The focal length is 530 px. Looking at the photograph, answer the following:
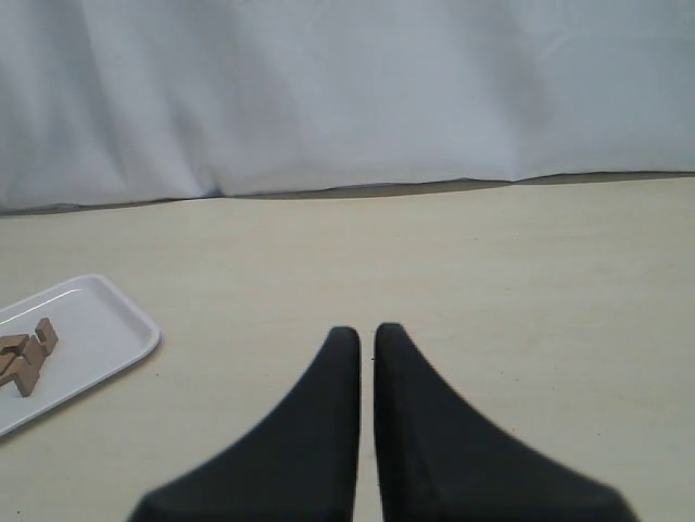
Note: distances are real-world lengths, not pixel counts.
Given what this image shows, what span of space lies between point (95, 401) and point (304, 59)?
440 mm

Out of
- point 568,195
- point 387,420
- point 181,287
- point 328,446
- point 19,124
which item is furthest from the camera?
point 19,124

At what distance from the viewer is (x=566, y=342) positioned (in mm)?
427

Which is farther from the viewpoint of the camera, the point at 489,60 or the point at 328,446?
the point at 489,60

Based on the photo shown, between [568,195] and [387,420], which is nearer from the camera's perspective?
[387,420]

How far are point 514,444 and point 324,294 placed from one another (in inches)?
18.08

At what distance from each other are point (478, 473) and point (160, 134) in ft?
2.428

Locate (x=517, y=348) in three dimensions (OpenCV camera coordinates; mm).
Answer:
(136, 86, 427)

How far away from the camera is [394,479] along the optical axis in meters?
0.080

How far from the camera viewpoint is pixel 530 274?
1.691 feet

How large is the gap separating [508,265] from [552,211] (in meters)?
0.129

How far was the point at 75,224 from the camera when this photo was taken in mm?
757

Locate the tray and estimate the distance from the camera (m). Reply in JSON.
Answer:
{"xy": [92, 326], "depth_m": 0.520}

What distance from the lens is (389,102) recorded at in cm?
66.4

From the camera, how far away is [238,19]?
642mm

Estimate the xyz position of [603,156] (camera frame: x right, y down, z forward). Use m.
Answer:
(0.313, -0.102, 0.658)

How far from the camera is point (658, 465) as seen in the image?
0.323 meters

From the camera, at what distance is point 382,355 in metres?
0.100
